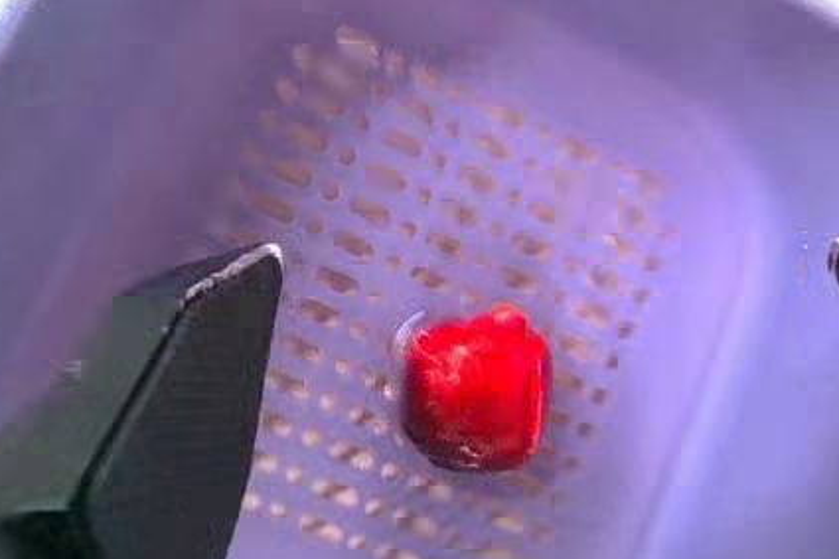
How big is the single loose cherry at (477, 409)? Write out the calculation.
Real size ≈ 3.0 cm
Opposite edges: (469, 318), (483, 471)
Apparent size = √((483 - 469)² + (471 - 318)²) = 154 px
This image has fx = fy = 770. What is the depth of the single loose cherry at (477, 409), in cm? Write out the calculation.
Distance from the camera = focal length · real size / apparent size = 770 · 3.0 / 154 = 15.0 cm
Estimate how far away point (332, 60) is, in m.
0.16
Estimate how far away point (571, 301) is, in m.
0.17
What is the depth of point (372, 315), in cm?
16.4
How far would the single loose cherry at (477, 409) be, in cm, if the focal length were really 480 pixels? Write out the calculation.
Distance from the camera = focal length · real size / apparent size = 480 · 3.0 / 154 = 9.4 cm
